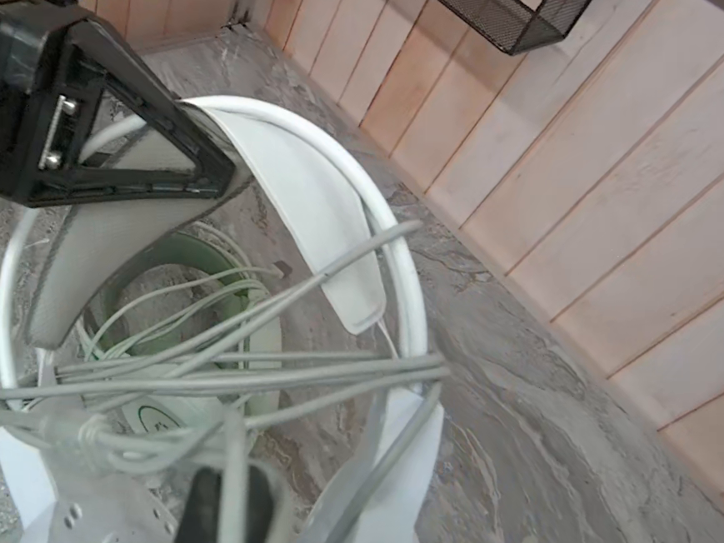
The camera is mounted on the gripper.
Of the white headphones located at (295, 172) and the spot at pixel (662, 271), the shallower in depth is the white headphones located at (295, 172).
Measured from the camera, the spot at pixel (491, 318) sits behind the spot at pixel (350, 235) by 48.6 cm.
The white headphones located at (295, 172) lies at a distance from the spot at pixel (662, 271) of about 57.2 cm.
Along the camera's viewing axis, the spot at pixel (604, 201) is 69.1 cm out.
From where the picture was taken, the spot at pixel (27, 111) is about 16.7 cm away.
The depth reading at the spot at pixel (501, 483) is 59.5 cm.
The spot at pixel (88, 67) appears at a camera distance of 17.0 cm.
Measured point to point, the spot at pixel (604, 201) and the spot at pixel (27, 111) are 64.0 cm apart.
